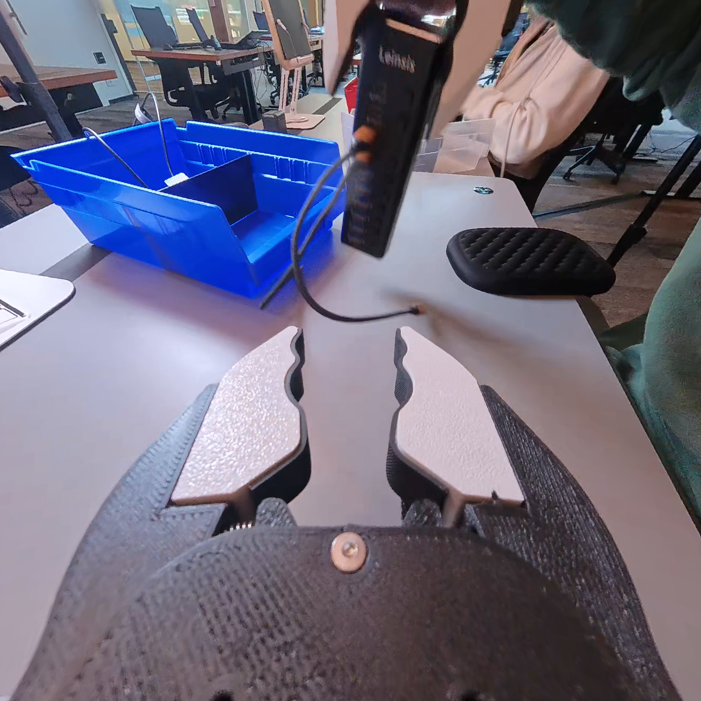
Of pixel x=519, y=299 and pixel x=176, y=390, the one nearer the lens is pixel x=176, y=390.
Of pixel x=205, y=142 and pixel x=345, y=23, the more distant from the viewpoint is pixel x=205, y=142.
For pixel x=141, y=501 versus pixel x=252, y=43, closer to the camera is pixel x=141, y=501.
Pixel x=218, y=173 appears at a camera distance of 375 mm.
